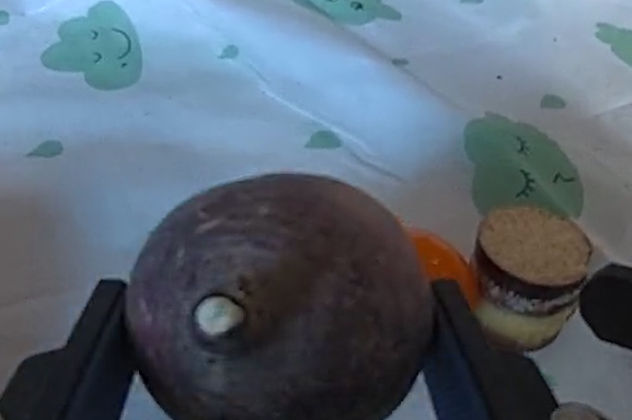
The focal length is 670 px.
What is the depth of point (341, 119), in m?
0.25
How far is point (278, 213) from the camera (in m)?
0.10
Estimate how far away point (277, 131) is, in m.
0.25
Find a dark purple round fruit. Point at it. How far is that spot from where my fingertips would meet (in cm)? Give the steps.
Where the fingertips would meet: at (276, 300), depth ≈ 13.1 cm
Dark purple round fruit: at (276, 312), depth ≈ 8.8 cm
Forward = object depth − fingertip depth = 8.8 − 13.1 = -4.3 cm
Right of the fingertips ≈ 0.0 cm
Down from the fingertips ≈ -1.0 cm
Total distance = √(forward² + right² + down²) = √((-4.3)² + 0.0² + (-1.0)²) = 4.4 cm
